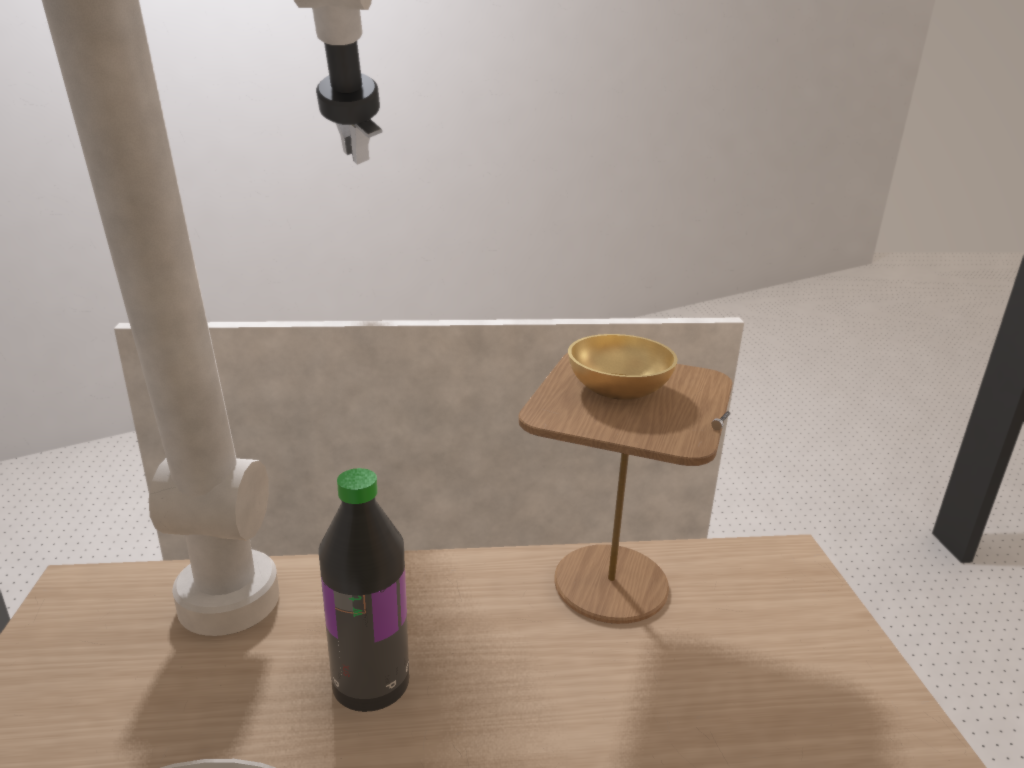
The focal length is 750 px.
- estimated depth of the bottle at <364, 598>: 58.4 centimetres
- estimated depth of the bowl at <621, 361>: 73.5 centimetres
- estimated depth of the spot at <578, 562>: 81.0 centimetres
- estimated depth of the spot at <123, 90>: 49.0 centimetres
